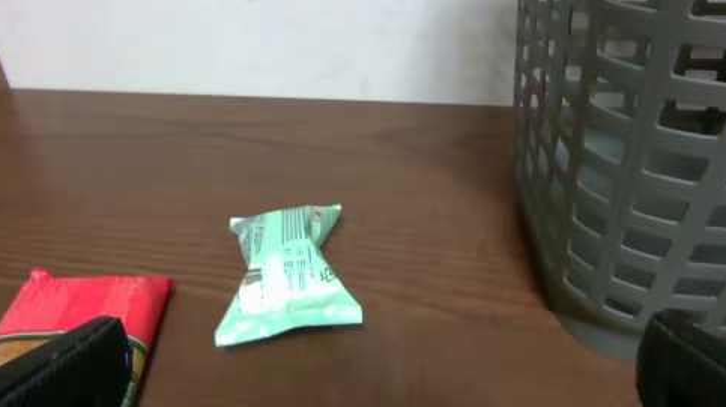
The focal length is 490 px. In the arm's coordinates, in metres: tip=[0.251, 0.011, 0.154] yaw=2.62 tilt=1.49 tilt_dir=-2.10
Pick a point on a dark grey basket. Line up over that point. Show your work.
Dark grey basket: pixel (651, 53)
Spot straight below the gripper: below the picture
Gap right in the picture ≈ 0.115 m
Gap up in the picture ≈ 0.121 m
Picture right, in the arm's axes = (cos(yaw), sin(yaw)) = (cos(2.62), sin(2.62)) = (-0.867, 0.498)
Picture up, in the arm's axes = (-sin(yaw), cos(yaw)) = (-0.498, -0.867)
Move = gap right × picture right + gap up × picture up = 0.115 × (-0.867, 0.498) + 0.121 × (-0.498, -0.867) = (-0.160, -0.048) m
Target = tip + move = (0.251, 0.011) + (-0.160, -0.048) = (0.091, -0.037) m
Distance to move = √((-0.160)² + (-0.048)²) = 0.167 m
Lined up already (within 0.02 m)? 0.167 ≥ 0.02, so no
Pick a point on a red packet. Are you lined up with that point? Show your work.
Red packet: pixel (57, 302)
Spot straight below the gripper: below the picture
Gap right in the picture ≈ -0.185 m
Gap up in the picture ≈ 0.151 m
Picture right, in the arm's axes = (cos(yaw), sin(yaw)) = (cos(2.62), sin(2.62)) = (-0.867, 0.498)
Picture up, in the arm's axes = (-sin(yaw), cos(yaw)) = (-0.498, -0.867)
Move = gap right × picture right + gap up × picture up = -0.185 × (-0.867, 0.498) + 0.151 × (-0.498, -0.867) = (0.085, -0.223) m
Target = tip + move = (0.251, 0.011) + (0.085, -0.223) = (0.336, -0.212) m
Distance to move = √(0.085² + (-0.223)²) = 0.239 m
Lined up (within 0.02 m)? 0.239 ≥ 0.02, so no
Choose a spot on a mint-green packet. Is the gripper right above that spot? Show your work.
Mint-green packet: pixel (293, 295)
Spot straight below the gripper: below the picture
Gap right in the picture ≈ -0.039 m
Gap up in the picture ≈ 0.153 m
Picture right, in the arm's axes = (cos(yaw), sin(yaw)) = (cos(2.62), sin(2.62)) = (-0.867, 0.498)
Picture up, in the arm's axes = (-sin(yaw), cos(yaw)) = (-0.498, -0.867)
Move = gap right × picture right + gap up × picture up = -0.039 × (-0.867, 0.498) + 0.153 × (-0.498, -0.867) = (-0.042, -0.152) m
Target = tip + move = (0.251, 0.011) + (-0.042, -0.152) = (0.209, -0.141) m
Distance to move = √((-0.042)² + (-0.152)²) = 0.158 m
Lined up (within 0.02 m)? 0.158 ≥ 0.02, so no
